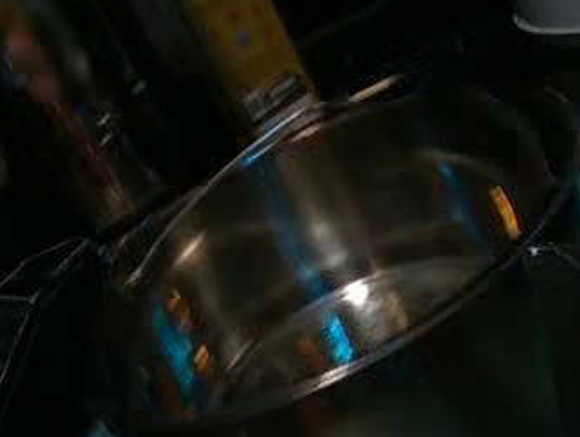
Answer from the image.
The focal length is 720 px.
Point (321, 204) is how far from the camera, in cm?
25 cm.
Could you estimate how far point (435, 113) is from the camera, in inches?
9 in.
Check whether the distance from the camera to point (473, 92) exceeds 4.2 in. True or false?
True.
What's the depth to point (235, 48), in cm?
48 cm.
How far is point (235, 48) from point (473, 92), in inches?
12 in.
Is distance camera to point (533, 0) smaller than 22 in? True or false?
True.
